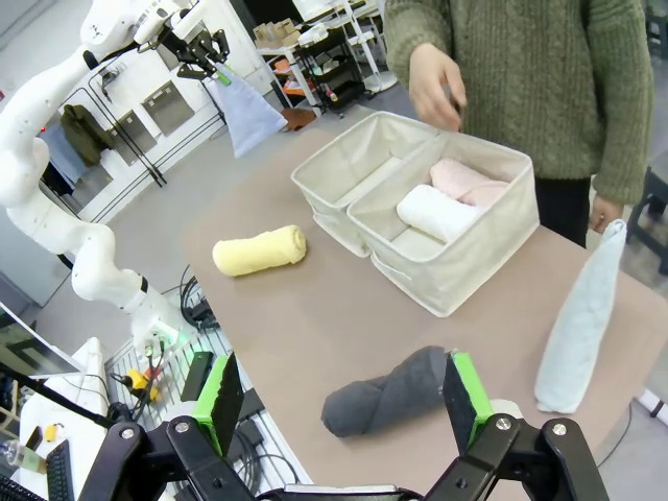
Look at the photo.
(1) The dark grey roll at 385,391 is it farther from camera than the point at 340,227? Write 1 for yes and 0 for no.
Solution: 0
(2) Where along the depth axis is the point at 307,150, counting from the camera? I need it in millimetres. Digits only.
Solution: 1161
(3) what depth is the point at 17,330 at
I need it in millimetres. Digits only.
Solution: 732
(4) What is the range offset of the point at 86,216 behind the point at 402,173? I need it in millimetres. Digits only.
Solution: 3094
